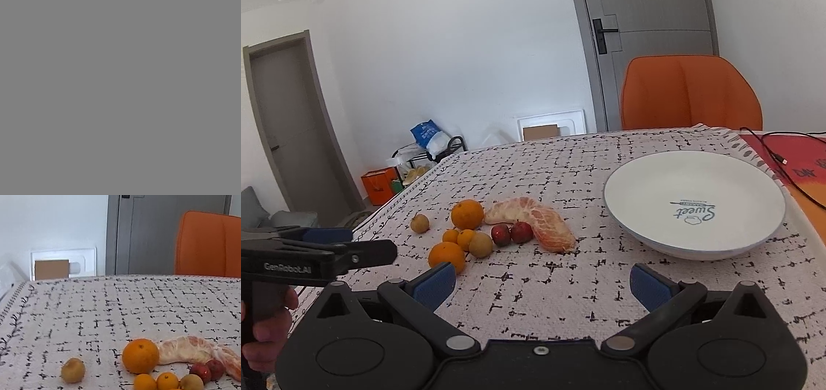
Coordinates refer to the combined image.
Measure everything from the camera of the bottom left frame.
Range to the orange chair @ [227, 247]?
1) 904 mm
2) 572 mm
1
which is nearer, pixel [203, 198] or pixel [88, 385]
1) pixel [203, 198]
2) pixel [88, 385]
2
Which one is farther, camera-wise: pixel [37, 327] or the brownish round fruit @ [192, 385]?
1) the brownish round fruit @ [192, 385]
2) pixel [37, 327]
2
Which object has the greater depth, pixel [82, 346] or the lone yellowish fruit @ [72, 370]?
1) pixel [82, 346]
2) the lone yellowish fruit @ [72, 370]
1
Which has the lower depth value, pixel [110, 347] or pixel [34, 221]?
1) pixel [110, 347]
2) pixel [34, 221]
1
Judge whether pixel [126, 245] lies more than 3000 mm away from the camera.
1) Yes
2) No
2
